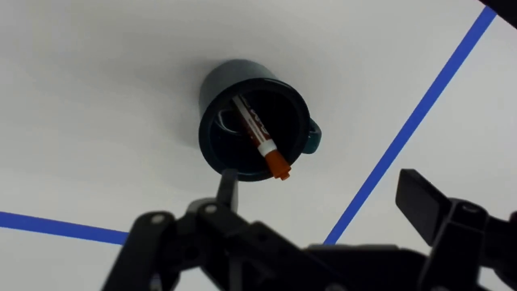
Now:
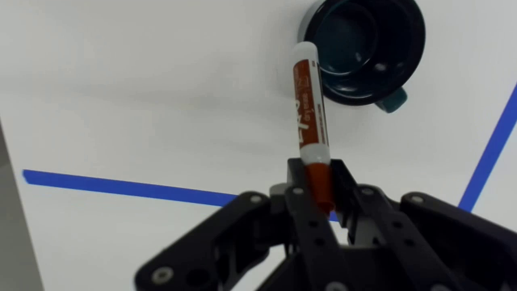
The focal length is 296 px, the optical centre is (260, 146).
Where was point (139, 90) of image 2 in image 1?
[7, 107]
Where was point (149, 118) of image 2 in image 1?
[17, 140]
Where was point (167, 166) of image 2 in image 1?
[33, 194]
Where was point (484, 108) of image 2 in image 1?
[352, 179]
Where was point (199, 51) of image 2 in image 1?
[97, 83]
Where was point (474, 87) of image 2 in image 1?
[349, 162]
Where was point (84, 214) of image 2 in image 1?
out of view
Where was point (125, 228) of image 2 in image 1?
out of view
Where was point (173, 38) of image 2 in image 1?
[65, 61]
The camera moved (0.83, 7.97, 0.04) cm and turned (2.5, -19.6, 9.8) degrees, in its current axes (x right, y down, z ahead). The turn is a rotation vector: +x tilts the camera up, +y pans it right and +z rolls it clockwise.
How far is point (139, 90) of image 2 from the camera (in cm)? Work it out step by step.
Match in image 1: (7, 107)
Lens distortion: small
Without the rotation = (7, 107) rotated by (-2.5, 19.6, -9.8) degrees = (146, 154)
Parallax in y = 154 - 90 = 64 px
Pixels from centre = 154 - 146 = 8 px
Depth = (focal length · move down - pixels from centre · move ahead) / parallax = (296 · 7.97 - 8 · 0.04) / 64 = (2359.12 - 0.32) / 64 = 2358.8 / 64 = 36.9 cm
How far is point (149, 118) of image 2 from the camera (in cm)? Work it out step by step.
Match in image 1: (17, 140)
Lens distortion: small
Without the rotation = (17, 140) rotated by (-2.5, 19.6, -9.8) degrees = (156, 179)
Parallax in y = 179 - 118 = 61 px
Pixels from centre = 179 - 146 = 33 px
Depth = (focal length · move down - pixels from centre · move ahead) / parallax = (296 · 7.97 - 33 · 0.04) / 61 = (2359.12 - 1.32) / 61 = 2357.8 / 61 = 38.7 cm
